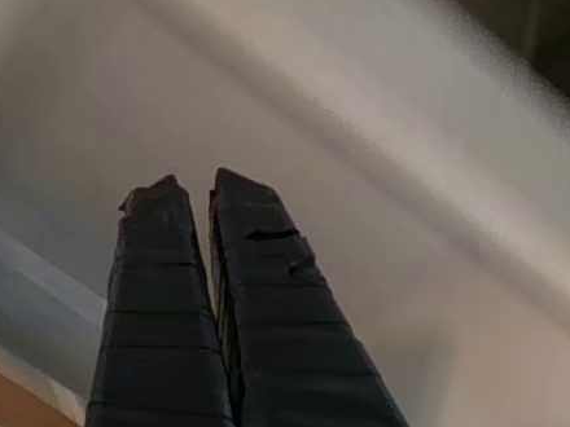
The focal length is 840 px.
Prompt: Looking at this photo, what's the depth of pixel (x=20, y=155) (cm)?
Response: It's 67.5 centimeters away.

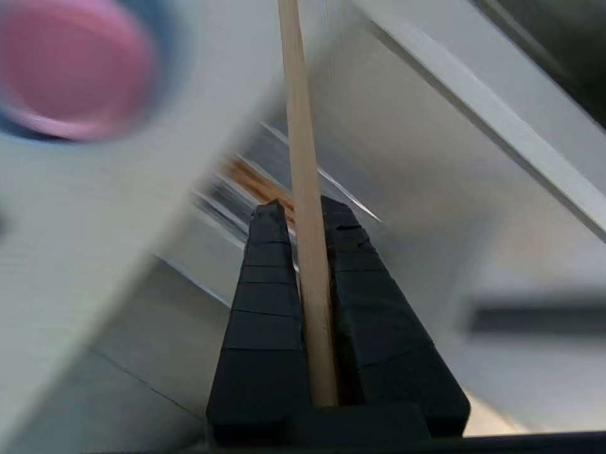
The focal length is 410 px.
Prompt: Looking at this photo, what's the depth of pixel (x=574, y=350) (cm)?
Response: It's 84.9 centimeters away.

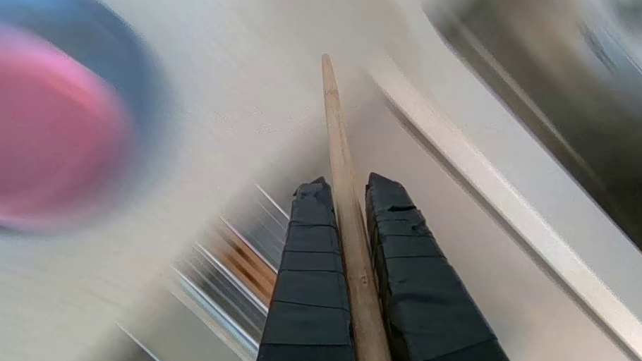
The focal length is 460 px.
Prompt: Looking at this photo, what's the depth of pixel (x=639, y=92) (cm)?
Response: It's 83.4 centimeters away.

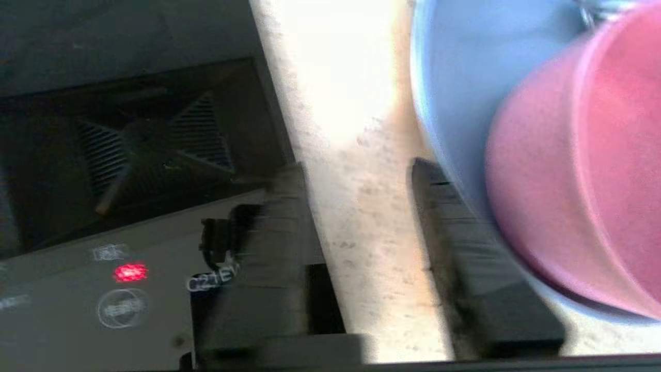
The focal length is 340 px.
Prompt: Looking at this photo, what's the depth of pixel (x=507, y=144) (cm)?
Response: It's 12.1 centimeters away.

